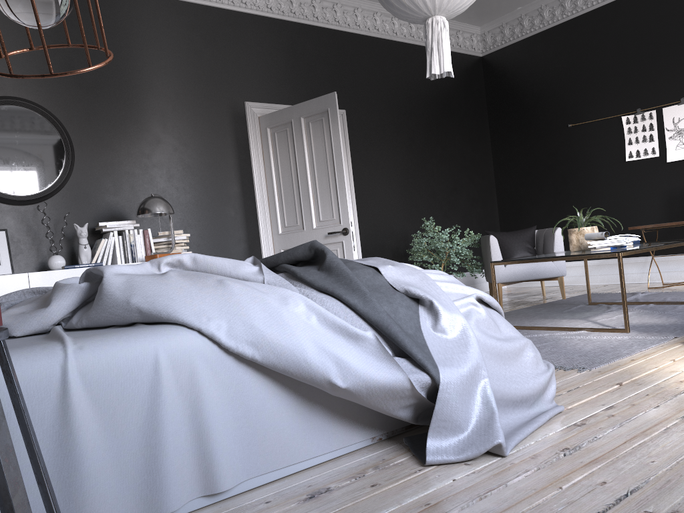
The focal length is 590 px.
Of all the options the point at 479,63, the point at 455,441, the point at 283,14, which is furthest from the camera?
the point at 479,63

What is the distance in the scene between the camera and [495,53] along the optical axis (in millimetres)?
8775

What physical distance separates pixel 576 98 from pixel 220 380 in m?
7.38

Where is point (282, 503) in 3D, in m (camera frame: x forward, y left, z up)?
(1.82, 0.18, -0.73)

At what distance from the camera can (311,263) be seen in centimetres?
253

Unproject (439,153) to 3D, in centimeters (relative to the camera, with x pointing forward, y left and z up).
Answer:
(829, -137, 160)

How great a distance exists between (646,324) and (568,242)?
13.3 feet

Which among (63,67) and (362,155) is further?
(362,155)

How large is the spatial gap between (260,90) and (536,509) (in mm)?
5782

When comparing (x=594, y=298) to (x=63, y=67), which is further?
(x=594, y=298)

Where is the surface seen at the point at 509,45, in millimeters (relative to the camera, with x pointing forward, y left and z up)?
(8573, -2422, 3232)

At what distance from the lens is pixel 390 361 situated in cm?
201

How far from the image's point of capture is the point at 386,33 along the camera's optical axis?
7.74 meters

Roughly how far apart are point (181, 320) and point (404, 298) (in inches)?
34.2

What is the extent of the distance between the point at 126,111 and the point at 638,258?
20.3 feet

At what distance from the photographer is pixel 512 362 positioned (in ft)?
7.93

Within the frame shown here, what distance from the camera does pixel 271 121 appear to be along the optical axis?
6.41 meters

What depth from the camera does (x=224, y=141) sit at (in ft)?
20.5

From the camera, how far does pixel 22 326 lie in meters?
2.01

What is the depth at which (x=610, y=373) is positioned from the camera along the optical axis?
9.81ft

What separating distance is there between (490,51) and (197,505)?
844cm

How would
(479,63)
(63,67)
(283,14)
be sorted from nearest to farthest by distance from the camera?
(63,67) < (283,14) < (479,63)
